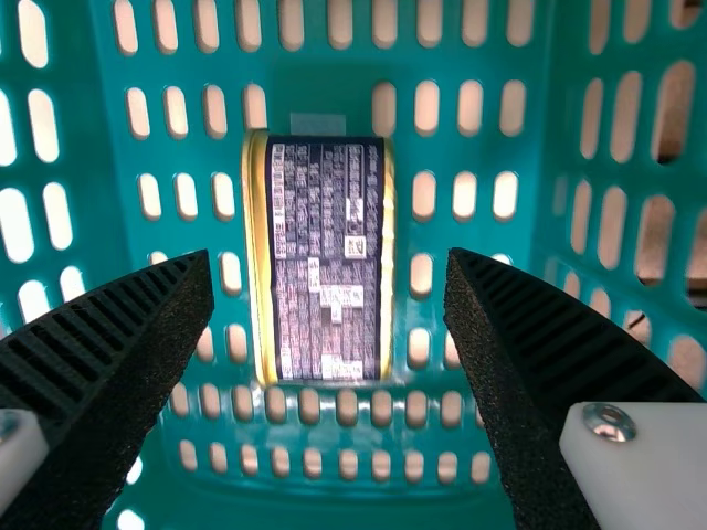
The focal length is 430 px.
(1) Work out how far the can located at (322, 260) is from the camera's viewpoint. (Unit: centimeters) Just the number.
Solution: 15.1
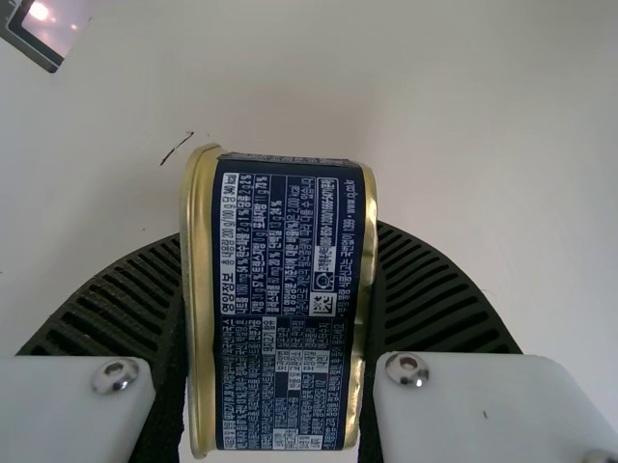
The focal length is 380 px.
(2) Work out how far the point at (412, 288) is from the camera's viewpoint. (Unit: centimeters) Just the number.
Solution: 9.8
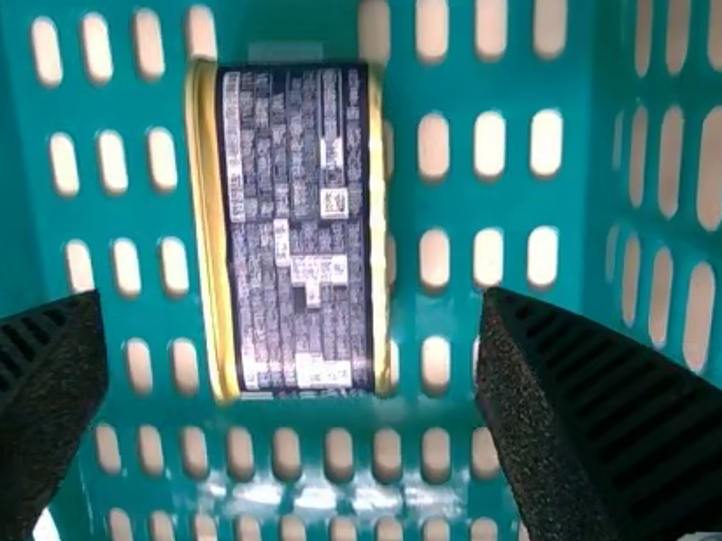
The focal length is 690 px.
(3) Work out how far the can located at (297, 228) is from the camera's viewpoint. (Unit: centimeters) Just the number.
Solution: 18.5
